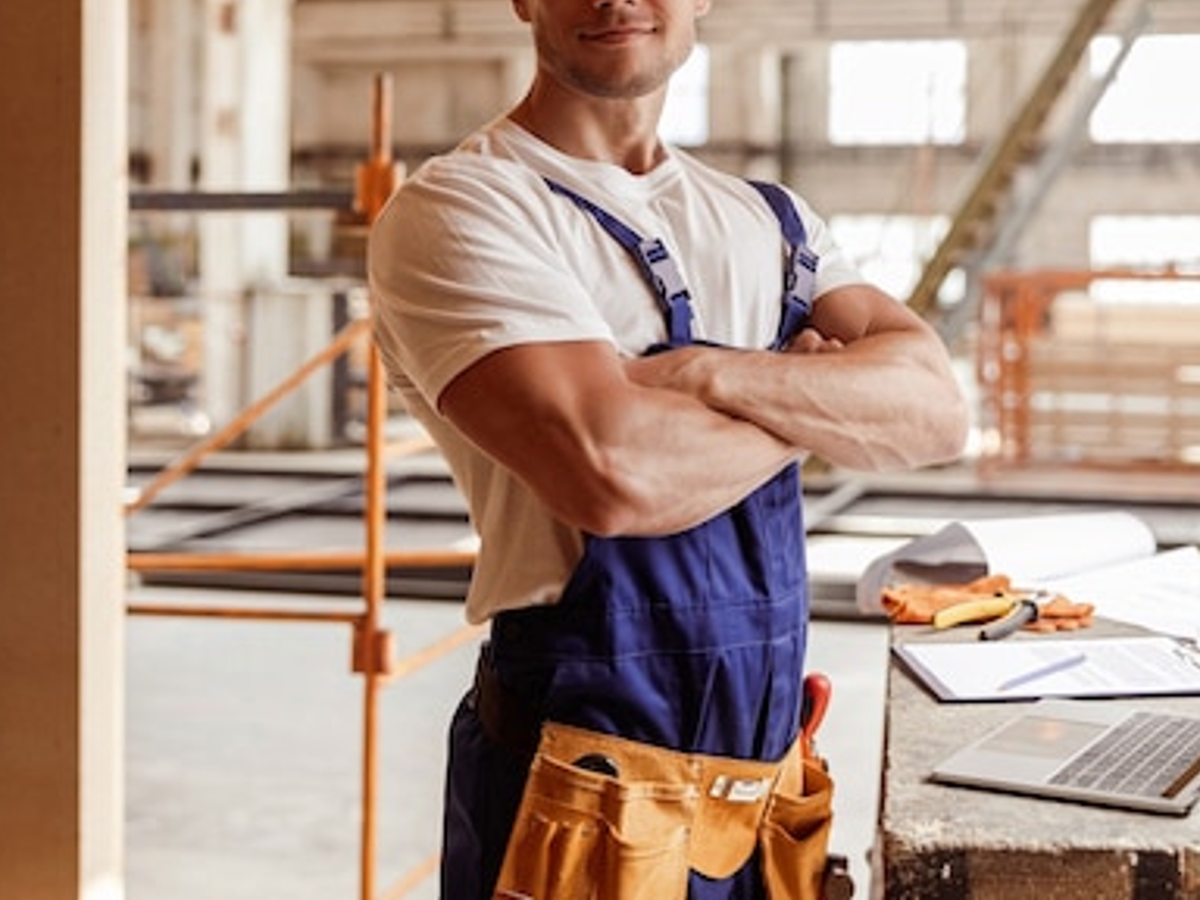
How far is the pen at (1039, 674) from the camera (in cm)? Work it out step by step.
Edge pixels: (1002, 689), (1085, 655)
Real span parallel to the image plane: about 12.3 cm
Span in pixels = sqrt((1085 - 1002)^2 + (689 - 655)^2) = 90 px
Focal length: about 1750 px
Distance = focal length * real span / span in pixels = 1750 * 12.3 / 90 = 239.2 cm
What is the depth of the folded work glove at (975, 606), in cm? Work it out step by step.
Edge pixels: (880, 604), (1093, 606)
Real span parallel to the image plane: about 32.8 cm
Span in pixels = sqrt((1093 - 880)^2 + (606 - 604)^2) = 213 px
Distance = focal length * real span / span in pixels = 1750 * 32.8 / 213 = 269.5 cm
